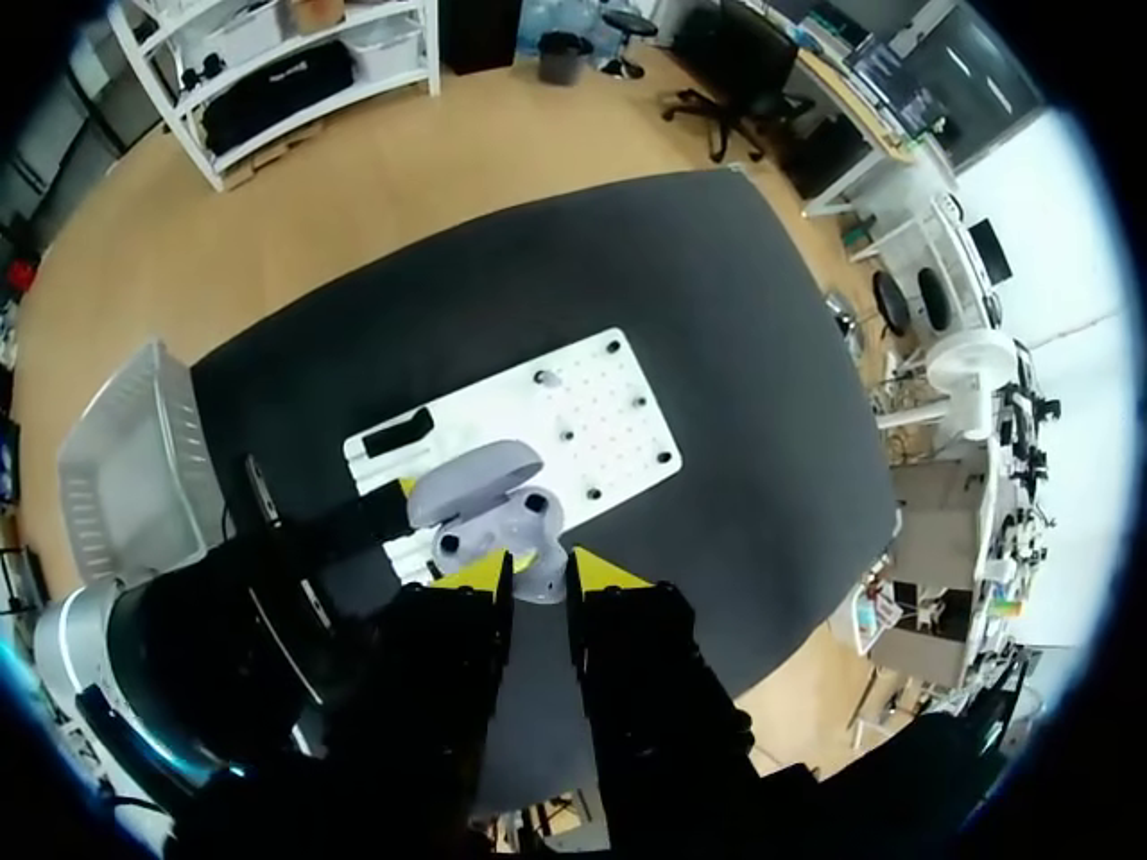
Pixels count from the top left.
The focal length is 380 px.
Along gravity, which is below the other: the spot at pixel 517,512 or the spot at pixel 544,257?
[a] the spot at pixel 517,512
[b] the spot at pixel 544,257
b
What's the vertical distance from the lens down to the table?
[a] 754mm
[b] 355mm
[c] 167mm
b
